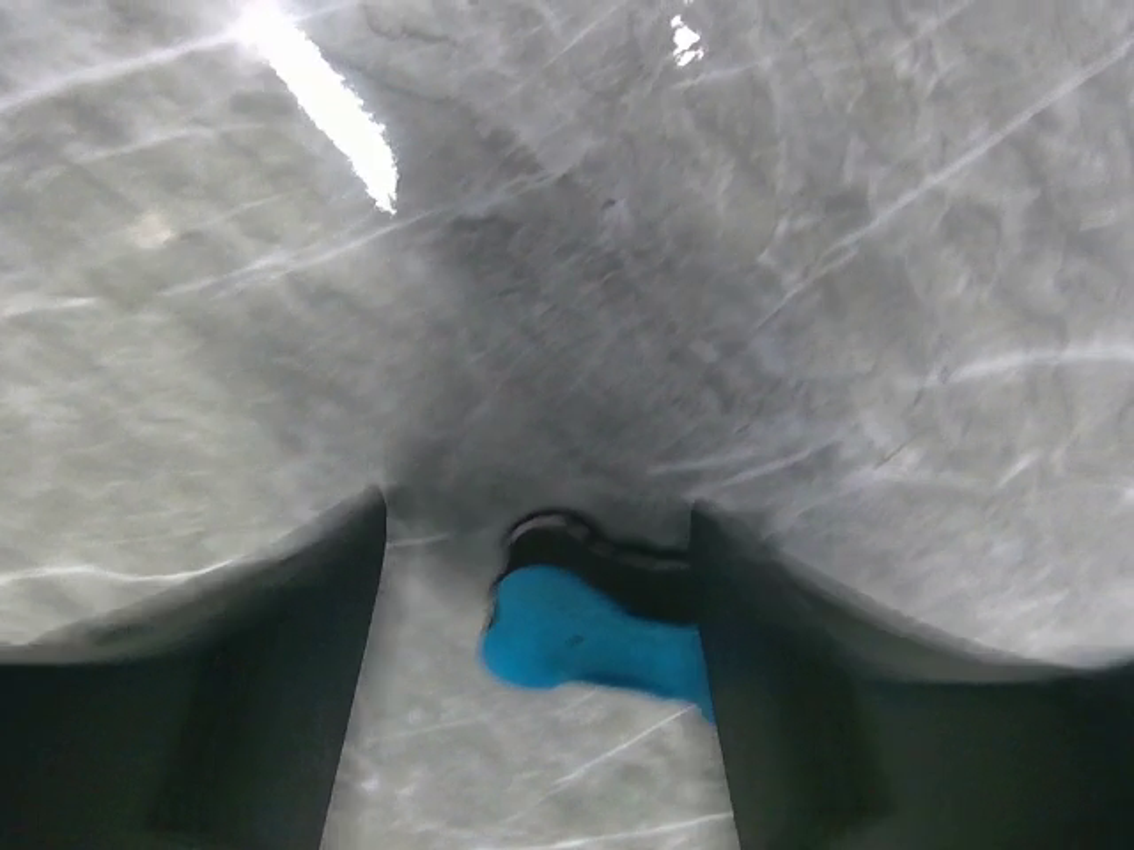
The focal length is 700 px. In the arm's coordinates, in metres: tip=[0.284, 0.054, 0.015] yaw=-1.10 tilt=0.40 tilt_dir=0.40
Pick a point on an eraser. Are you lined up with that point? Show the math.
Eraser: pixel (594, 638)
Where the gripper would land: (537, 491)
Gap right in the picture ≈ 0.012 m
Gap up in the picture ≈ -0.025 m
Picture right, in the arm's axes = (cos(yaw), sin(yaw)) = (cos(-1.10), sin(-1.10)) = (0.454, -0.891)
Picture up, in the arm's axes = (-sin(yaw), cos(yaw)) = (0.891, 0.454)
Move = gap right * picture right + gap up * picture up = 0.012 * (0.454, -0.891) + (-0.025) * (0.891, 0.454) = (-0.017, -0.022) m
Goal = tip + move = (0.284, 0.054) + (-0.017, -0.022) = (0.267, 0.032) m
Distance to move = sqrt((-0.017)^2 + (-0.022)^2) = 0.028 m
Lined up (within 0.02 m)? 0.028 >= 0.02, so no
